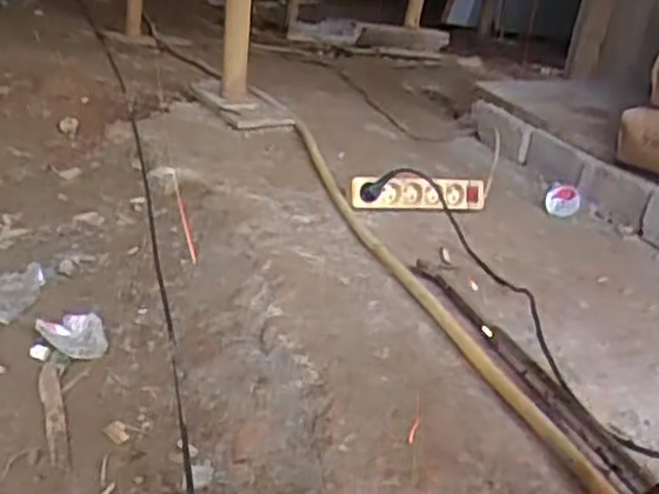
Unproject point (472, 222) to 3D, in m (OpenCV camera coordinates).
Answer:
(0.256, -0.043, 1.447)

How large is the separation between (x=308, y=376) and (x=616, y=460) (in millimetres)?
339

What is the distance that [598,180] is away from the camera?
1.610 m

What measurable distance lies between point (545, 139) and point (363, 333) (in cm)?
98.7

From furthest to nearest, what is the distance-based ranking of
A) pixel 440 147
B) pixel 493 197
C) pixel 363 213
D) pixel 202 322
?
pixel 440 147, pixel 493 197, pixel 363 213, pixel 202 322

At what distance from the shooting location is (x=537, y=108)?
189.0cm

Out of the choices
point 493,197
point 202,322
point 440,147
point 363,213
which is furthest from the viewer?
point 440,147

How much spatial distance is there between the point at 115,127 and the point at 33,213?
0.373 meters

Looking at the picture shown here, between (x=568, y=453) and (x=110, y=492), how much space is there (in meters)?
0.484

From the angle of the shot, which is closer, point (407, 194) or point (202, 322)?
point (202, 322)

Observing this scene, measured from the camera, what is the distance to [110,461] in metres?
0.853

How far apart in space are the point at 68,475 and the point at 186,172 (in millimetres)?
721

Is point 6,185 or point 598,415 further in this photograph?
point 6,185

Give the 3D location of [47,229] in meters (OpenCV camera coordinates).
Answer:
(-0.477, -0.029, 1.343)

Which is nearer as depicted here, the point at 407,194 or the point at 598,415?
the point at 598,415

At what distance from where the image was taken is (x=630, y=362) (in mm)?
1075

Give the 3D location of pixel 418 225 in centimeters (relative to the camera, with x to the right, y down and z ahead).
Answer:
(15.3, -3.8, 139.1)

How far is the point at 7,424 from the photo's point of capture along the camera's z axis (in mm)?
900

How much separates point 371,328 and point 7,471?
0.458 metres

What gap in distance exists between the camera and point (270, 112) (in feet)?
5.978

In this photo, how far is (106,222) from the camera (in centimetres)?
138.5

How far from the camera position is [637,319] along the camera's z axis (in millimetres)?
1201

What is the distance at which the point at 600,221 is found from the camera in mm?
1573
